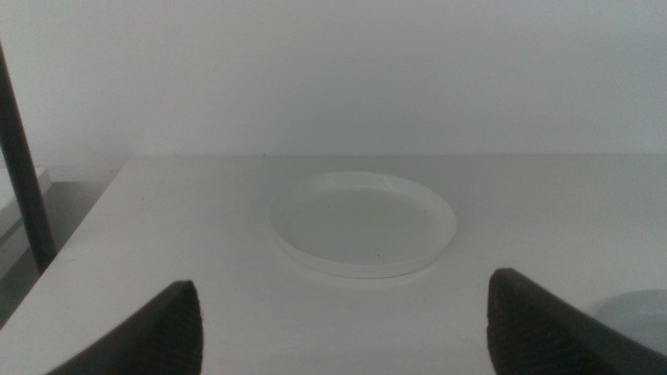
With respect to the gripper tips, the lateral displacement of the dark upright bar near column 22, row 178 is 266 millimetres left.
To bring the tool in line with the white bowl near column 363, row 223, nudge it right.
Along the tool axis, the white bowl near column 363, row 223 sits beyond the tool tip by 336 millimetres.
The approach depth from the fingertips to the dark upright bar near column 22, row 178 is about 279 millimetres.
